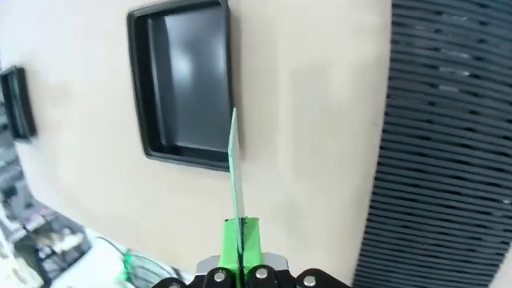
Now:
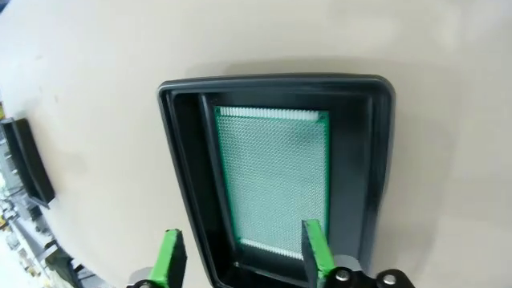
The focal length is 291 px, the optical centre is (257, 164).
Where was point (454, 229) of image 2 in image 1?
[289, 79]
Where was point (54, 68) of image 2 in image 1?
[57, 21]
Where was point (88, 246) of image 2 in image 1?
[58, 179]
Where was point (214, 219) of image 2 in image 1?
[150, 97]
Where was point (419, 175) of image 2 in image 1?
[259, 45]
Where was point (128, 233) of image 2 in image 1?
[92, 144]
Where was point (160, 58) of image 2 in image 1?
[130, 3]
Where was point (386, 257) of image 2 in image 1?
[252, 109]
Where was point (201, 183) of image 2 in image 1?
[144, 70]
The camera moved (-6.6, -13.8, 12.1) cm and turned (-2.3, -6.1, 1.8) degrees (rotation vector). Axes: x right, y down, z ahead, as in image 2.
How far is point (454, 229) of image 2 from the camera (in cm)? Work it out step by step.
In image 1: (289, 79)
Lens distortion: too large to triangulate
Depth by eye ≈ 15.2 cm
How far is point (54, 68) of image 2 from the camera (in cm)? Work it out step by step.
In image 1: (57, 21)
Lens distortion: too large to triangulate
Depth by eye ≈ 28.6 cm
